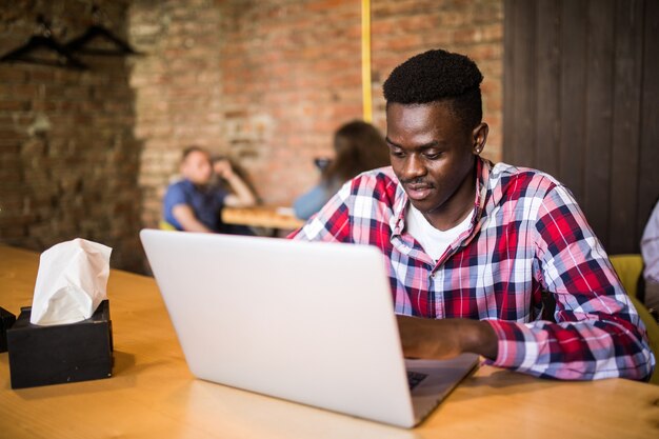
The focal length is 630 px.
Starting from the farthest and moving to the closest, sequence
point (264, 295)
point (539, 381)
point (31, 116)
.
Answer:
point (31, 116)
point (539, 381)
point (264, 295)

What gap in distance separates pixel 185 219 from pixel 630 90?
8.08ft

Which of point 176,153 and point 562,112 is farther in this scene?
point 176,153

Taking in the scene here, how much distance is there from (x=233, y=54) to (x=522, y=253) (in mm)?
3432

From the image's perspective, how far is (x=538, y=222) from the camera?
1.31 m

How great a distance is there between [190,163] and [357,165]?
4.20 ft

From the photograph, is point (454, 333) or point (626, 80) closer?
point (454, 333)

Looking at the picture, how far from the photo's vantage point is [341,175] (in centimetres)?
315

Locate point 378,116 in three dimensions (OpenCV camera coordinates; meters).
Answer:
(0.29, -0.61, 3.73)

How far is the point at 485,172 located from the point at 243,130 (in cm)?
315

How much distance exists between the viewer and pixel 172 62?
15.0ft

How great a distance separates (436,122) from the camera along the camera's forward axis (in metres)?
1.30

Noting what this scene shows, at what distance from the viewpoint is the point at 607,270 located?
46.4 inches

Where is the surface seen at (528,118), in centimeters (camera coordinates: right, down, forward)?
(101, -51, 319)

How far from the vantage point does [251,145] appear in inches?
172

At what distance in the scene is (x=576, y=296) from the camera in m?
1.19

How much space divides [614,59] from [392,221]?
6.54 feet

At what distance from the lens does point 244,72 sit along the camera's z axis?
4328 mm

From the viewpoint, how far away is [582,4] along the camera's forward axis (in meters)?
2.96

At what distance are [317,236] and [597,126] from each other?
78.2 inches

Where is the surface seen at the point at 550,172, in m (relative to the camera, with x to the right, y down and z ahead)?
(1.12, -0.24, 3.19)

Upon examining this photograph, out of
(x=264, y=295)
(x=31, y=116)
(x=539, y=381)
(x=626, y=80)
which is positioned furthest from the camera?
(x=31, y=116)
